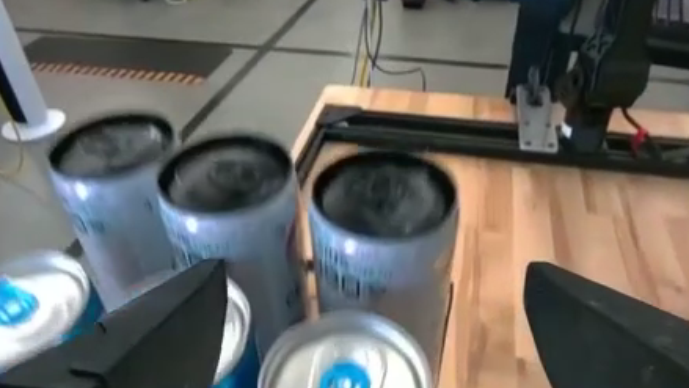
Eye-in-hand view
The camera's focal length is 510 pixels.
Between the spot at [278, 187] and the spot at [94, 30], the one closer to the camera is the spot at [278, 187].
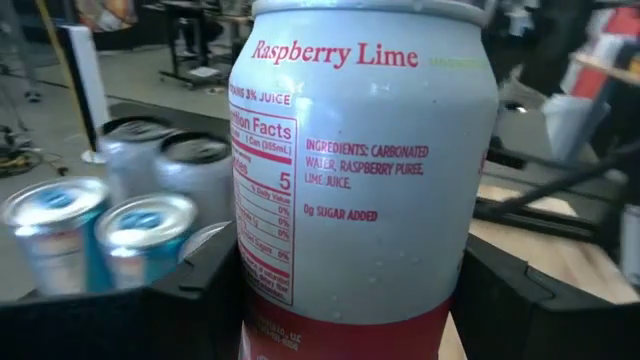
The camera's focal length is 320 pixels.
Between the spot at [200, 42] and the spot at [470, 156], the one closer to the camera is the spot at [470, 156].
